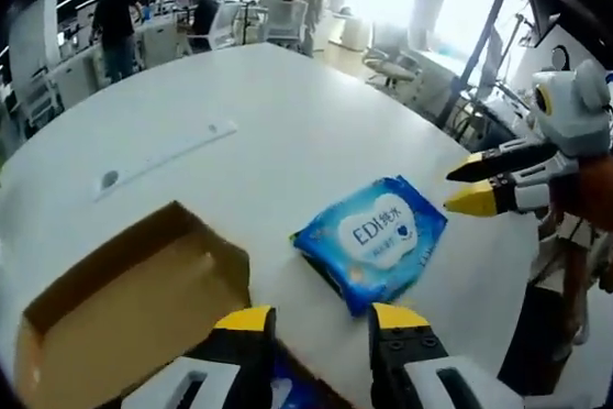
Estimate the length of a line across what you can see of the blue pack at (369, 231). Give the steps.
Real size ≈ 12.1 cm
Endpoints: (343, 200), (413, 283)
Apparent size = √((413 − 343)² + (283 − 200)²) = 109 px
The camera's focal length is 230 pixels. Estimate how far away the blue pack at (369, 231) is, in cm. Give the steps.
Depth = focal length × real size ÷ apparent size = 230 × 12.1 ÷ 109 = 25.5 cm
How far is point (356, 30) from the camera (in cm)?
342.8
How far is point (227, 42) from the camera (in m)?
1.889
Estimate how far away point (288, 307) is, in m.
0.217
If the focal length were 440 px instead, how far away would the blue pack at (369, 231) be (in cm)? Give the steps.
Depth = focal length × real size ÷ apparent size = 440 × 12.1 ÷ 109 = 48.8 cm
